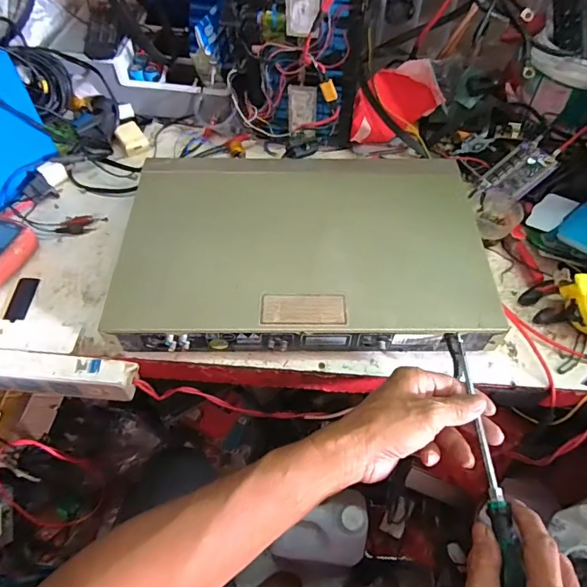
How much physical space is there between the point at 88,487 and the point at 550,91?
3.345 ft

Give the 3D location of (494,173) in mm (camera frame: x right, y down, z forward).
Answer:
(274, -163, 630)

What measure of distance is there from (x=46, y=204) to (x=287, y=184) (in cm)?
32.9

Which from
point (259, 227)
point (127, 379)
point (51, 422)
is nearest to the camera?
point (127, 379)

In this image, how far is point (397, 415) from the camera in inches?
15.17

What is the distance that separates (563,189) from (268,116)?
1.333ft

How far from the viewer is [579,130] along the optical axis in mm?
590

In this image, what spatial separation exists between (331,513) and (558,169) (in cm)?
62.6

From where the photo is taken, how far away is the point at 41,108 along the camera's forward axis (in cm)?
66.6

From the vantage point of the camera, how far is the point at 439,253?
1.714 feet

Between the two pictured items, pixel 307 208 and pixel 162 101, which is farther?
pixel 162 101

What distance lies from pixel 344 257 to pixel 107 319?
0.864ft

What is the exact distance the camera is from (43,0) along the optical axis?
0.688m

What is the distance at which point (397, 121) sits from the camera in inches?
27.50

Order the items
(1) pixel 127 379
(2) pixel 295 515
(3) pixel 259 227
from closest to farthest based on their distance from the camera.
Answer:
(2) pixel 295 515 < (1) pixel 127 379 < (3) pixel 259 227

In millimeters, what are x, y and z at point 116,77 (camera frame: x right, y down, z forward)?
(-258, -315, 673)

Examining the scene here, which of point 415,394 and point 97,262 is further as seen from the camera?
point 97,262

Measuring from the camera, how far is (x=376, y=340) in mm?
480

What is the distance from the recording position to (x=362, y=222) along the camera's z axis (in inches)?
21.94

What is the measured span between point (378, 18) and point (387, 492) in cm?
80.0

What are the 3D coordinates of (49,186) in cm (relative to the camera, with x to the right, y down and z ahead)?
(-33.7, -14.8, 63.8)

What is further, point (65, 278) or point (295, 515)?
point (65, 278)

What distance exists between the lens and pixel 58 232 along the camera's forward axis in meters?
0.604
